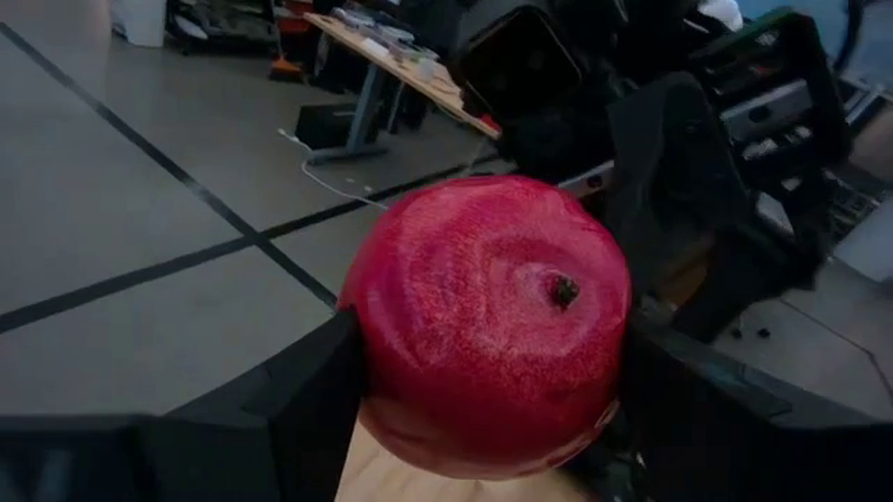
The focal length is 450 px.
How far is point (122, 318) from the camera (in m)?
1.492
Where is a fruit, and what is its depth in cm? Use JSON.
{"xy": [489, 287], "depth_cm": 9.3}
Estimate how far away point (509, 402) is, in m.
0.089
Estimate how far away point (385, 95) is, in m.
3.123
